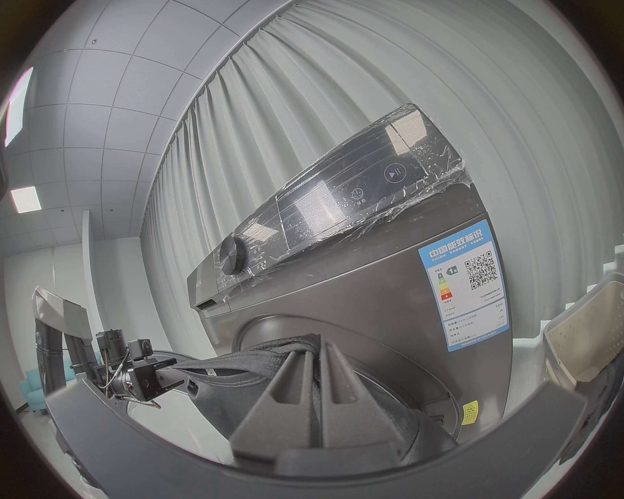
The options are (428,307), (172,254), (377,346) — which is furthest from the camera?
(172,254)

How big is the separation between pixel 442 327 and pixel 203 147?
69.03 inches

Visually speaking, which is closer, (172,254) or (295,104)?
(295,104)

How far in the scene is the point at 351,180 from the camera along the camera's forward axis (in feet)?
0.489

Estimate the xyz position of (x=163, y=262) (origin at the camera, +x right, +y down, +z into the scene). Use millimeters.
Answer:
(-2019, 182, 1831)

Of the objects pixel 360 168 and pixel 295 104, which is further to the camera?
pixel 295 104

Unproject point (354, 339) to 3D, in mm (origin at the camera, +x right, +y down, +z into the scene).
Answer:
(48, 103, 175)

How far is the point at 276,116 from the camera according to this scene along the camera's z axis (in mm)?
823

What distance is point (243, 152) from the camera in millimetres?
926

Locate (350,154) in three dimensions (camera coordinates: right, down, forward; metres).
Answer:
(0.038, -0.093, 0.150)

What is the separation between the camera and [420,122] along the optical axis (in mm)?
112

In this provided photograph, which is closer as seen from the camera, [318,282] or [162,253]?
[318,282]

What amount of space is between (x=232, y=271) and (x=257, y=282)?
43 mm

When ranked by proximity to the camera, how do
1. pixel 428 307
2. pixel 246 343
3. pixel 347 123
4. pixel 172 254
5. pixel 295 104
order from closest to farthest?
1. pixel 428 307
2. pixel 246 343
3. pixel 347 123
4. pixel 295 104
5. pixel 172 254

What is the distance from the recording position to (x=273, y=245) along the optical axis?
7.93 inches

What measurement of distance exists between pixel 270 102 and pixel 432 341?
1296 mm

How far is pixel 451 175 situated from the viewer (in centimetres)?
10.1

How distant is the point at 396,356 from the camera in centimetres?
15.3

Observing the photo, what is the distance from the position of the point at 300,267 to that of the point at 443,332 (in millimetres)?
162

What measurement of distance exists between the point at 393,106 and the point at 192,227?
160.8cm

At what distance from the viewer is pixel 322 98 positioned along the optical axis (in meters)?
0.705

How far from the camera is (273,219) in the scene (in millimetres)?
205

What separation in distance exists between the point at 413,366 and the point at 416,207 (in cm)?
16.5
